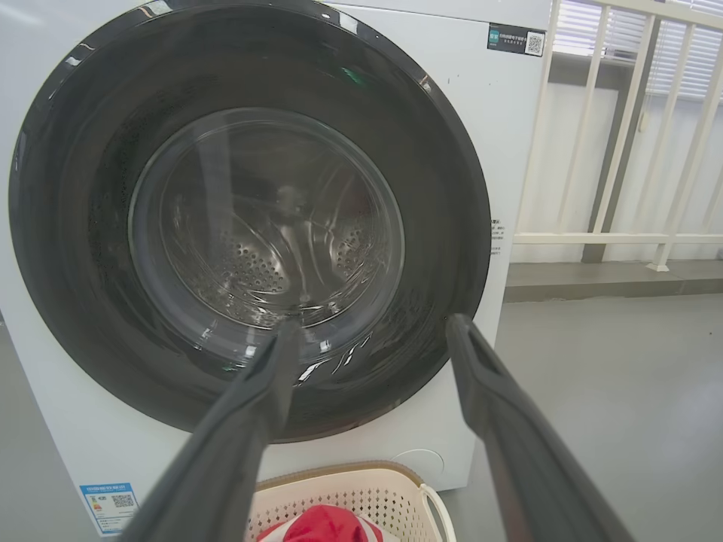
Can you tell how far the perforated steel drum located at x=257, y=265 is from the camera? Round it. About 48 cm.
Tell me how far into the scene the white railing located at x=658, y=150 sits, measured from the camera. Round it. Looks like 150 cm.
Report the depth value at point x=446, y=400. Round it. Point x=446, y=400 sits about 54 cm away.
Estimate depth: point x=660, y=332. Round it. Roughly 120 cm from the viewpoint.
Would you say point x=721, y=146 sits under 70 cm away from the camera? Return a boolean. false
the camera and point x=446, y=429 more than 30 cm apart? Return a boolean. true
